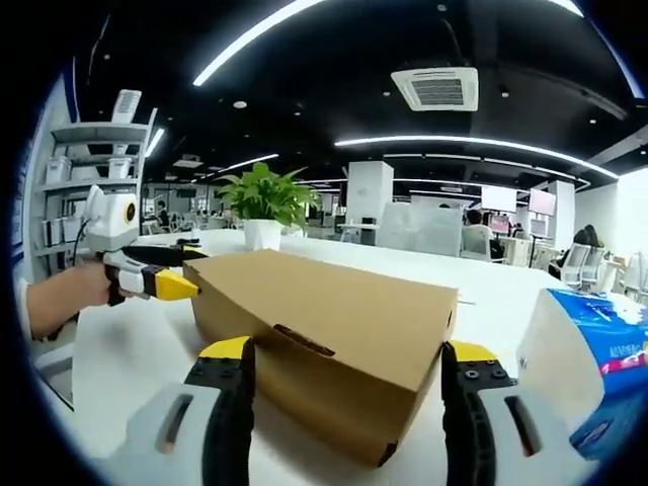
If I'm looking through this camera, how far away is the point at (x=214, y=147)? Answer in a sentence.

The picture puts the point at (x=214, y=147) at a depth of 3.94 metres.

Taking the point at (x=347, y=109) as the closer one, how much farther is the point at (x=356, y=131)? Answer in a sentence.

The range offset of the point at (x=356, y=131) beyond the point at (x=347, y=109) is 0.71 metres.

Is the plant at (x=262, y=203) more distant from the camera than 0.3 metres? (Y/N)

Y

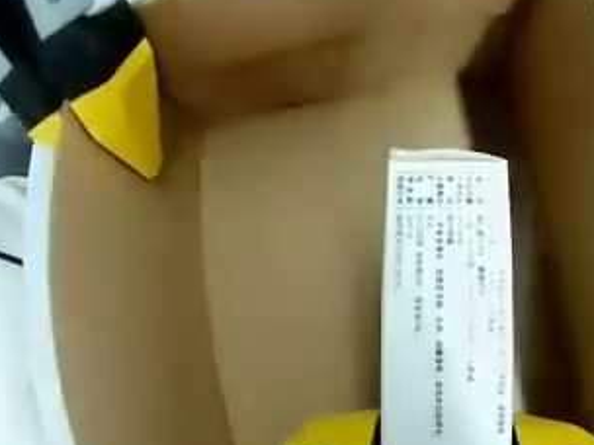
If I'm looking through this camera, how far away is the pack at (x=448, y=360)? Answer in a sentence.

The picture puts the pack at (x=448, y=360) at a depth of 0.08 metres.

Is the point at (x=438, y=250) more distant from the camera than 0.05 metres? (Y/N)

Y

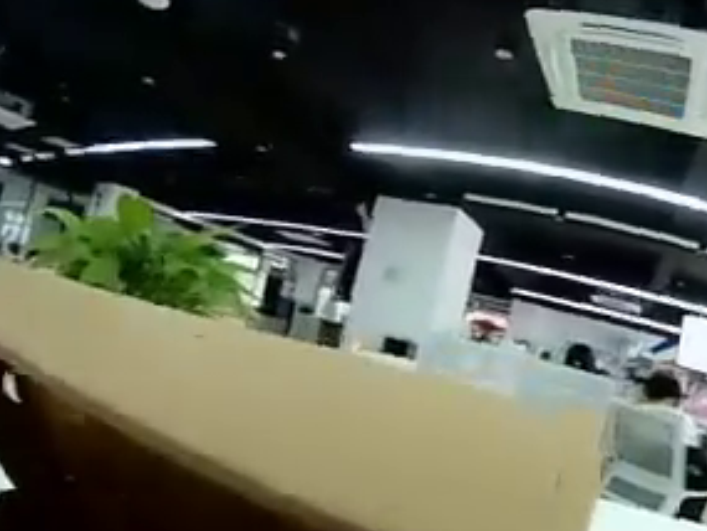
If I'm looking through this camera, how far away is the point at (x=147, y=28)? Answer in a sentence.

The picture puts the point at (x=147, y=28) at a depth of 3.29 metres.

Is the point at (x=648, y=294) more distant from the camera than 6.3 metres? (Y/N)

N

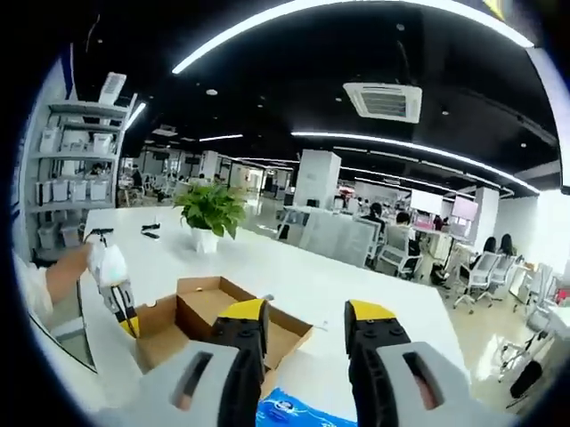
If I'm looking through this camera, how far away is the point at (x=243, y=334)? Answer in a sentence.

The picture puts the point at (x=243, y=334) at a depth of 0.07 metres.

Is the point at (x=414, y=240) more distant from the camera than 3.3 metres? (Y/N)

N

